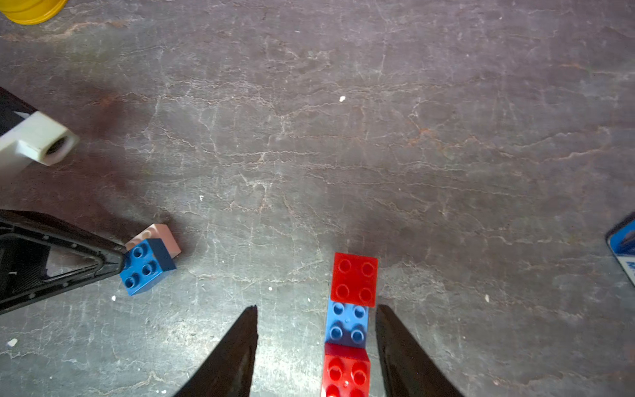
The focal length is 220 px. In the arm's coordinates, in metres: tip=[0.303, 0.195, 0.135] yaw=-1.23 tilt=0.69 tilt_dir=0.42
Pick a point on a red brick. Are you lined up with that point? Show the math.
Red brick: at (353, 279)
Going straight down, the gripper lands at: (322, 281)
Offset right in the image: about 0.024 m
Offset up in the image: about 0.010 m
Image right, in the arm's axes = (cos(yaw), sin(yaw)) = (cos(-1.23), sin(-1.23)) = (0.334, -0.942)
Image up, in the arm's axes = (-sin(yaw), cos(yaw)) = (0.942, 0.334)
Move = offset right * image right + offset up * image up = 0.024 * (0.334, -0.942) + 0.010 * (0.942, 0.334) = (0.017, -0.019) m
Goal = tip + move = (0.303, 0.195) + (0.017, -0.019) = (0.320, 0.176) m
Length of the move = sqrt(0.017^2 + (-0.019)^2) = 0.025 m
Lined up (within 0.02 m)? 0.025 >= 0.02, so no
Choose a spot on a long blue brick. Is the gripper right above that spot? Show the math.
Long blue brick: at (347, 325)
Going straight down, the gripper lands at: (322, 281)
Offset right in the image: about 0.020 m
Offset up in the image: about -0.024 m
Image right, in the arm's axes = (cos(yaw), sin(yaw)) = (cos(-1.23), sin(-1.23)) = (0.334, -0.942)
Image up, in the arm's axes = (-sin(yaw), cos(yaw)) = (0.942, 0.334)
Move = offset right * image right + offset up * image up = 0.020 * (0.334, -0.942) + (-0.024) * (0.942, 0.334) = (-0.016, -0.027) m
Goal = tip + move = (0.303, 0.195) + (-0.016, -0.027) = (0.287, 0.168) m
Length of the move = sqrt((-0.016)^2 + (-0.027)^2) = 0.031 m
Lined up (within 0.02 m)? 0.031 >= 0.02, so no
